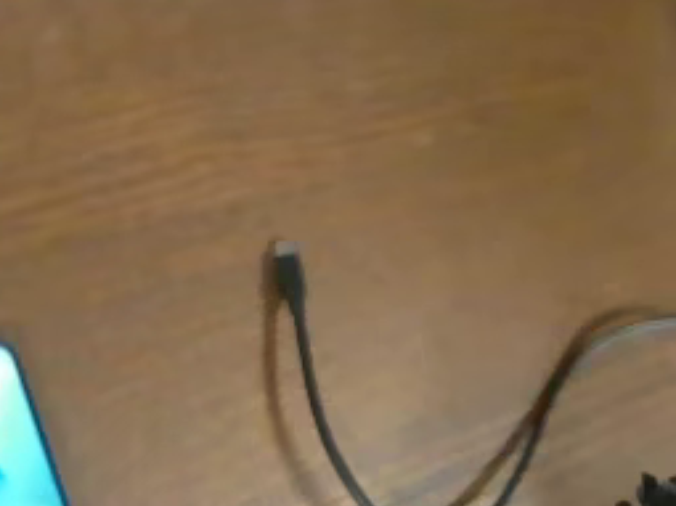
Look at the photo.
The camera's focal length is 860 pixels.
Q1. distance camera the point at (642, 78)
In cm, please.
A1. approx. 52.0cm

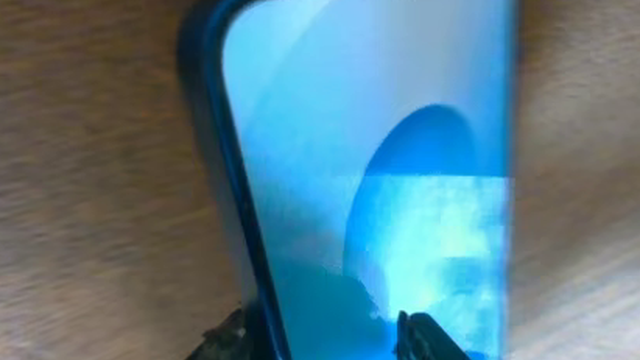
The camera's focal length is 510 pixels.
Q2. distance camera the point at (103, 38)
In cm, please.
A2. approx. 8.7cm

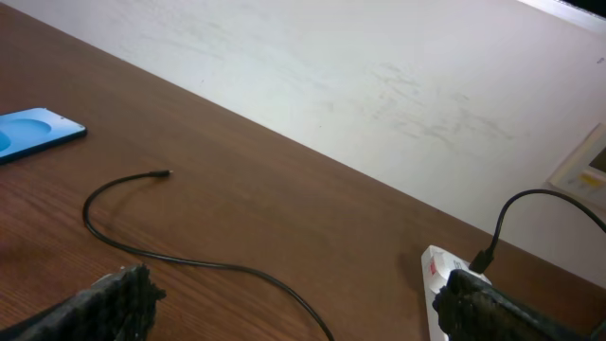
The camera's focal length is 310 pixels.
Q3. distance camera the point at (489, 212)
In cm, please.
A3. approx. 60.3cm

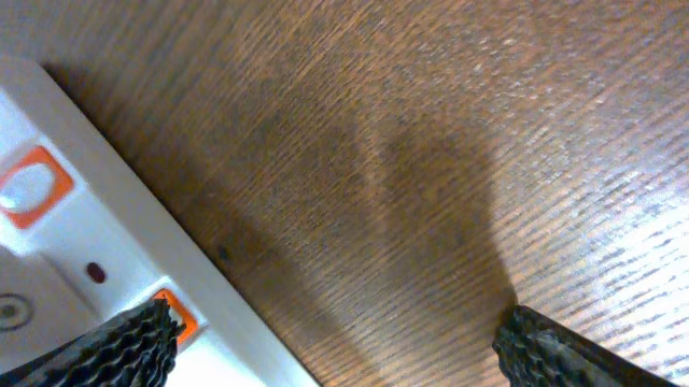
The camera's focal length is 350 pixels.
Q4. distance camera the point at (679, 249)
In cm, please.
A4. approx. 8.2cm

